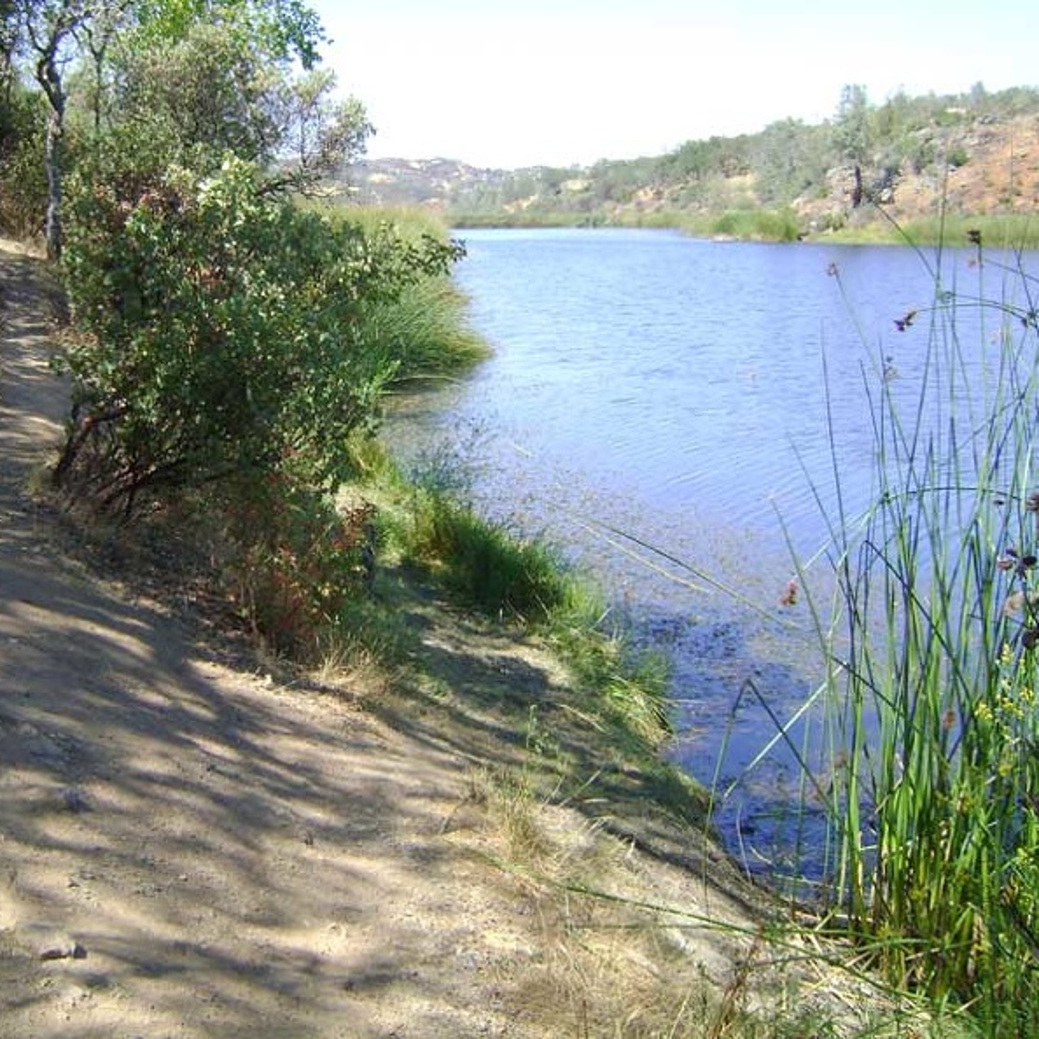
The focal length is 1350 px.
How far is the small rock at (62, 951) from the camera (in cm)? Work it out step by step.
Edges: (37, 953), (87, 951)
Actual size: about 12.9 cm
Apparent size = sqrt((87 - 37)^2 + (953 - 951)^2) = 50 px
Distance from the camera = focal length * actual size / apparent size = 1350 * 12.9 / 50 = 348.3 cm
